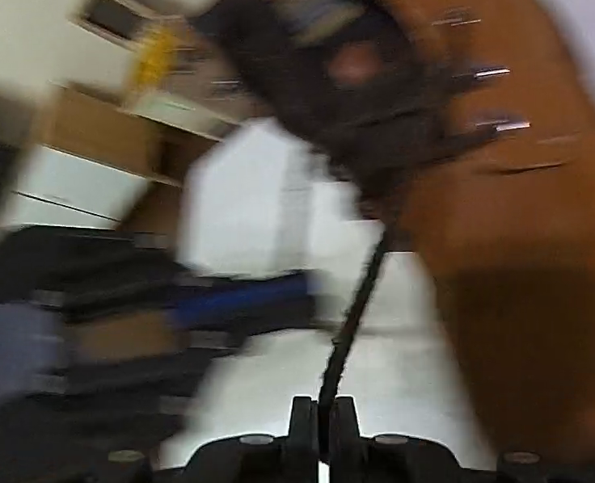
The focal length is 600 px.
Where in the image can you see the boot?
[542, 179]

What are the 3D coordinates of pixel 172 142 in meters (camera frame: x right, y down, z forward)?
(-0.545, -0.435, 2.563)

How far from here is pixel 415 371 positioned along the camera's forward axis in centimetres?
28.5

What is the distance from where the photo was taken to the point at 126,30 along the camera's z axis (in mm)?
2094

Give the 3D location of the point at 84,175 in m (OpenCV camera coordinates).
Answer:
(-0.917, -0.291, 2.469)

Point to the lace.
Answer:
(356, 309)

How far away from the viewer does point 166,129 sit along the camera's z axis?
8.527 feet

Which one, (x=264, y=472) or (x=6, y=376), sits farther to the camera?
(x=6, y=376)

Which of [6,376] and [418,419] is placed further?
[418,419]

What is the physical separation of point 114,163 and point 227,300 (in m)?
2.316

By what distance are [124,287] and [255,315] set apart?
50mm

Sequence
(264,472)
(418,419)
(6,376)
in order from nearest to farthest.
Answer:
1. (264,472)
2. (6,376)
3. (418,419)

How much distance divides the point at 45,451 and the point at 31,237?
8.2 cm

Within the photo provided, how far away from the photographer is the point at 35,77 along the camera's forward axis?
2287 millimetres

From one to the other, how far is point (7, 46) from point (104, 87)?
1.513ft

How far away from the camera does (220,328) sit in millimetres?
220

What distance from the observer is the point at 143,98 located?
6.578ft

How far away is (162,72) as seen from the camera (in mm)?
1951

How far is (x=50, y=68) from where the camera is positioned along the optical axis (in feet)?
7.406
